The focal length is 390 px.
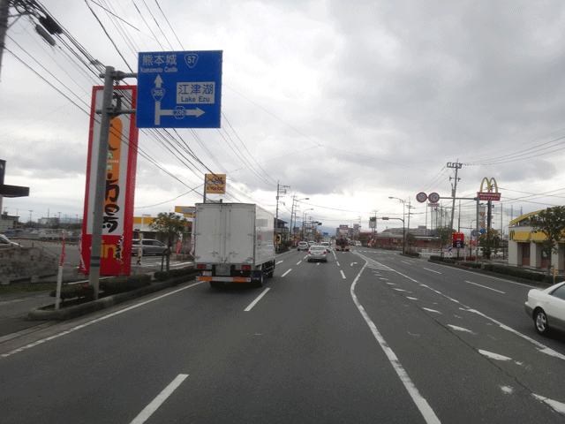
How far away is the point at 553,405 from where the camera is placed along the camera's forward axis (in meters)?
4.47

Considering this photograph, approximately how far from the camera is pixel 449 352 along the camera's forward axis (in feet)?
21.5

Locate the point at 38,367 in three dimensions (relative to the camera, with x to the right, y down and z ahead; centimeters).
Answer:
(-334, 212, 537)

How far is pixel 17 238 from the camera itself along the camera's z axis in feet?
141

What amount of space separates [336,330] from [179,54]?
7558 mm

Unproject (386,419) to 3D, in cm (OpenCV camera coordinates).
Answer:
(105, 209, 396)

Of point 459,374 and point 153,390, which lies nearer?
point 153,390

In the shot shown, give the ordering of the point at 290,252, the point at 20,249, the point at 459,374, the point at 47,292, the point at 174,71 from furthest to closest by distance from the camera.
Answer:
the point at 290,252 > the point at 20,249 > the point at 47,292 > the point at 174,71 > the point at 459,374

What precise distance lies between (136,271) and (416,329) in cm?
1599

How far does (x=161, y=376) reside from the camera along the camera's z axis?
506 centimetres

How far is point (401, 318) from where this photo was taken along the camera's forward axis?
31.1 feet

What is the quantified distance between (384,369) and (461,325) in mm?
4350

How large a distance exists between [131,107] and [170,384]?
14592mm

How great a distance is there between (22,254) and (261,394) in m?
13.8

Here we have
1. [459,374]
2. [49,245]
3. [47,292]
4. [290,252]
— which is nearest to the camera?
[459,374]

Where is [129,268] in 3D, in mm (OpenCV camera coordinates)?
(-6644, 2432, 17031)

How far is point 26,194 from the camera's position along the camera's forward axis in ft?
53.2

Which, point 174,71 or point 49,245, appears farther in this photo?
point 49,245

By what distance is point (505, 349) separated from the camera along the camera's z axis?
22.8 feet

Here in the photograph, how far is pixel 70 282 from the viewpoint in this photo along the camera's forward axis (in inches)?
593

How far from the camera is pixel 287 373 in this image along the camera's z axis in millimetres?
5301

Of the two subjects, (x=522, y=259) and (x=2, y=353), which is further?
(x=522, y=259)

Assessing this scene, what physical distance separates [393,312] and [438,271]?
19.5m
